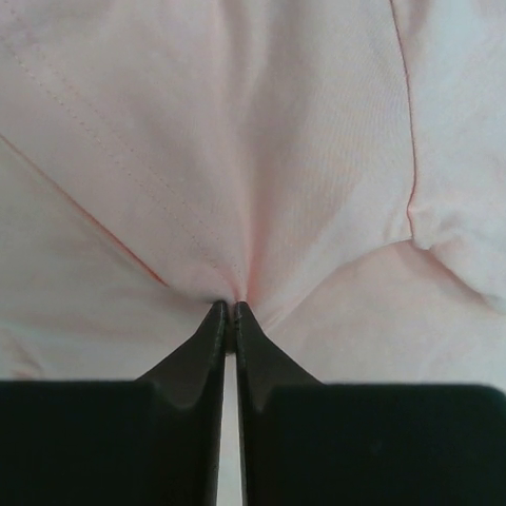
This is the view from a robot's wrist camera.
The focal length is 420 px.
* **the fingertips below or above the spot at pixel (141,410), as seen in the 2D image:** Above
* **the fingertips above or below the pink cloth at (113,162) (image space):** Below
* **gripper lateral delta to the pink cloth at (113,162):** Left 4.8 cm
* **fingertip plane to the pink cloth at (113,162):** 5.5 cm
